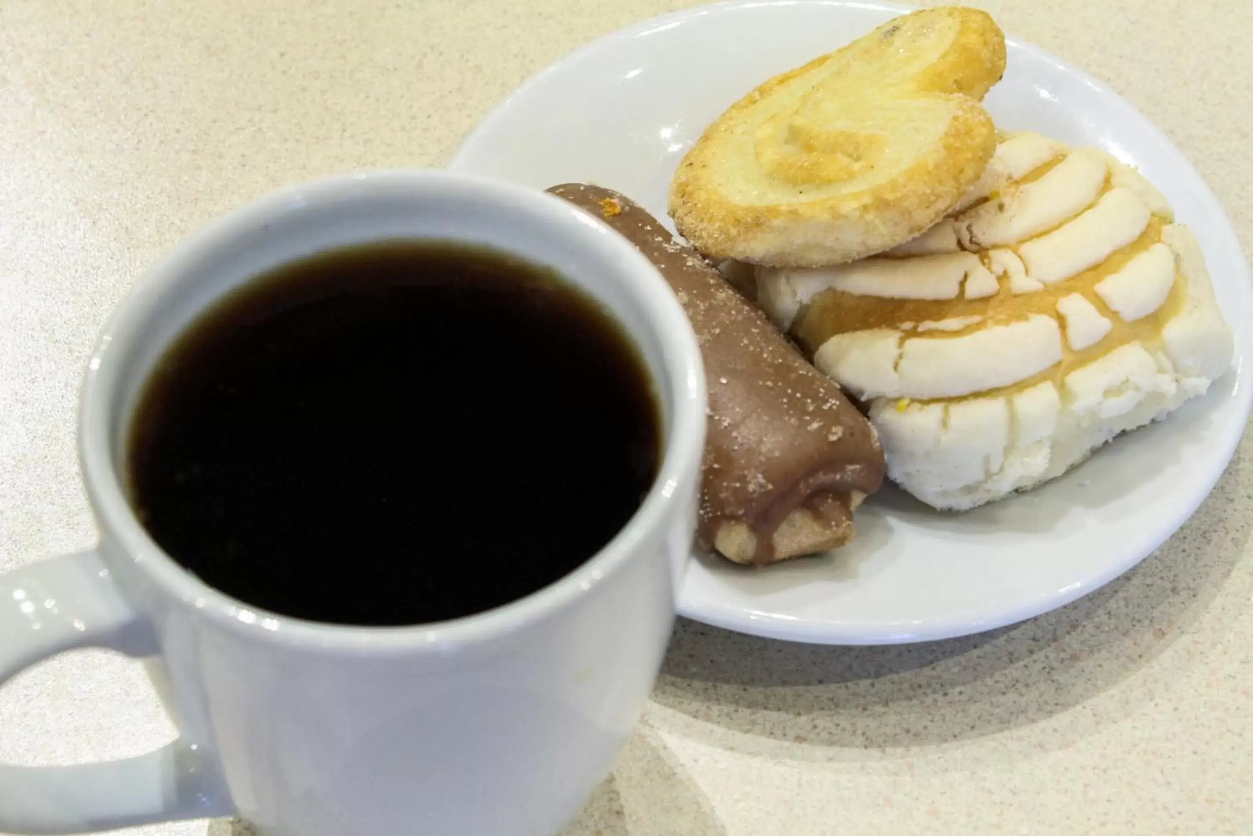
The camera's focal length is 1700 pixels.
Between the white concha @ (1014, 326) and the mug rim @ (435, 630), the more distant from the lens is the white concha.
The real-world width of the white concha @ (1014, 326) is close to 8.1 cm.
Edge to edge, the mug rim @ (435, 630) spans 8.4 cm.
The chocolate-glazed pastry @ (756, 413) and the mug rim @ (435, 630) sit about 13.7 cm from each other.
